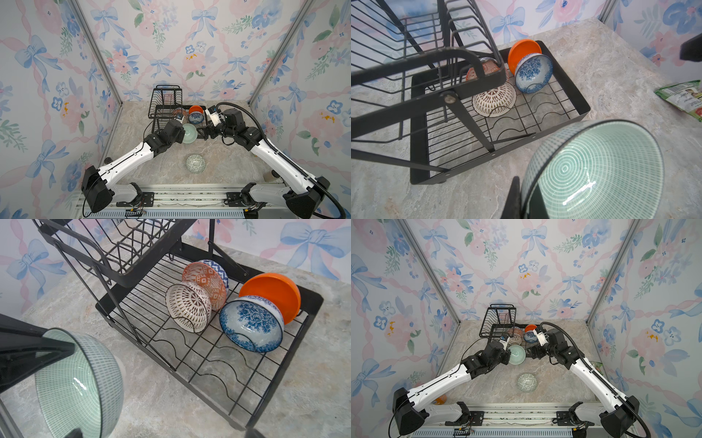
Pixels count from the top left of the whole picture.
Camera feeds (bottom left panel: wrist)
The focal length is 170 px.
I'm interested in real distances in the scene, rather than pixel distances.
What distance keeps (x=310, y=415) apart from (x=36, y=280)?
2.817 ft

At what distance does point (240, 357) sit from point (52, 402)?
0.34 meters

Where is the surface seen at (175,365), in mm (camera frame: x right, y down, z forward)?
(-2, 80, 385)

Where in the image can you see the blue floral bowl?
[252,324]

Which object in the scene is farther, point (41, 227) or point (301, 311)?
point (301, 311)

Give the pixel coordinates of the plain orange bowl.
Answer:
(273, 292)

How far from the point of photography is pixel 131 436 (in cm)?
32.4

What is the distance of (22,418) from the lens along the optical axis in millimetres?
366

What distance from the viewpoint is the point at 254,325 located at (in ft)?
1.23

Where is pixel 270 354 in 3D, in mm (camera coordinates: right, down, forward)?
(201, 54, 373)

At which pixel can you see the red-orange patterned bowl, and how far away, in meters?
(207, 284), 0.440 meters

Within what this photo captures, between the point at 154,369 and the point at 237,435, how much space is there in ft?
0.67

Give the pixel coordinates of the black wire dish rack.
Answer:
[312,305]

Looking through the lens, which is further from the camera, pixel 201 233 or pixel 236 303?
pixel 201 233

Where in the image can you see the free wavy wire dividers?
(220,358)

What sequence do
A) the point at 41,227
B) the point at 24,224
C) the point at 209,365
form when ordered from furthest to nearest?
the point at 24,224
the point at 209,365
the point at 41,227

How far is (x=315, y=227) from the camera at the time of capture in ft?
1.34

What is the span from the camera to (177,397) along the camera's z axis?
35.1cm

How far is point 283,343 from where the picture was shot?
38.2 centimetres

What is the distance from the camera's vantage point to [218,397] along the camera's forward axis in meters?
0.34

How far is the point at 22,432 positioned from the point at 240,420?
1.566 ft

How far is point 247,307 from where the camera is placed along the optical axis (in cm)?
36.3
